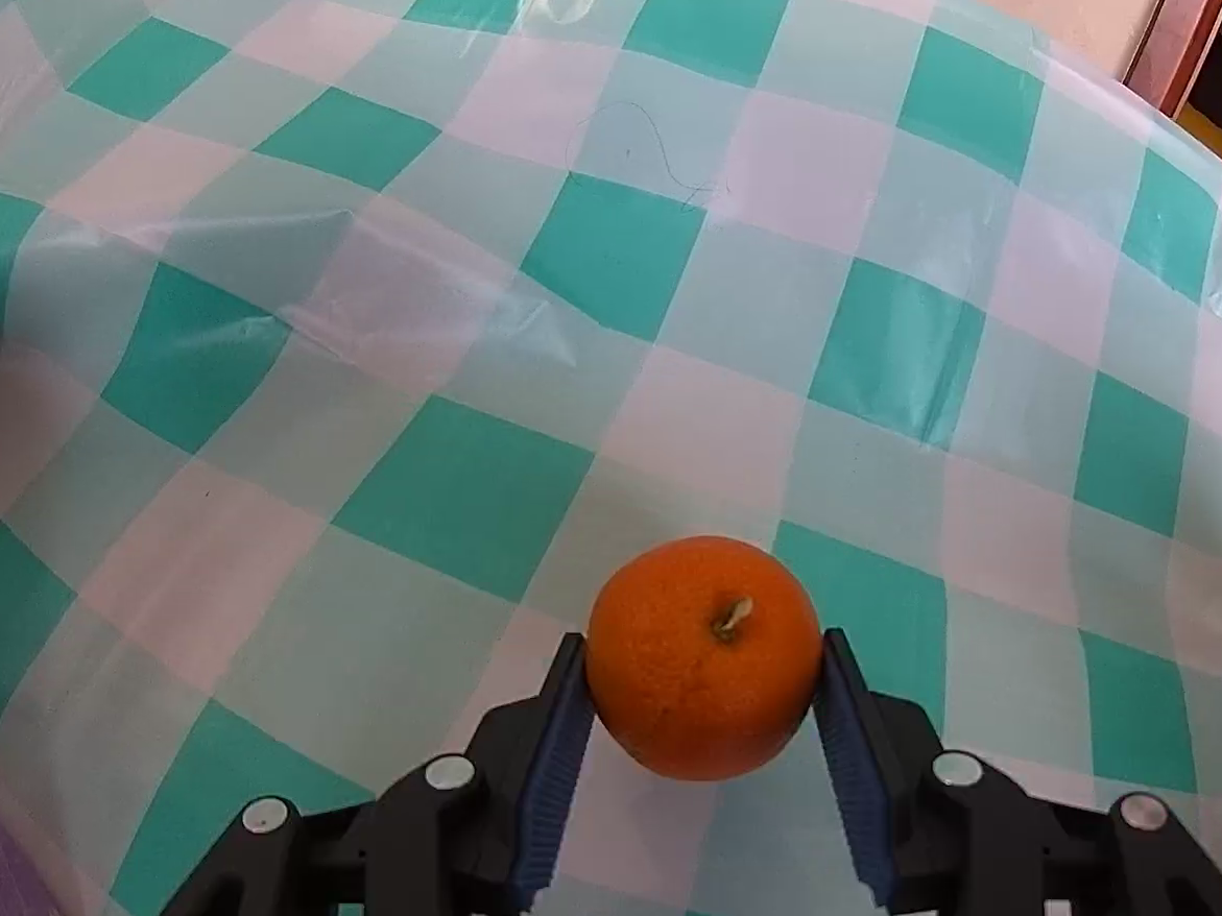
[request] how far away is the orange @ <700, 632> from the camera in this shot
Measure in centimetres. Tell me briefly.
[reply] The orange @ <700, 632> has a depth from the camera of 10.0 centimetres.
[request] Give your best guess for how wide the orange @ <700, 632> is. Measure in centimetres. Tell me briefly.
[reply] The span of the orange @ <700, 632> from edge to edge is 3.9 centimetres.
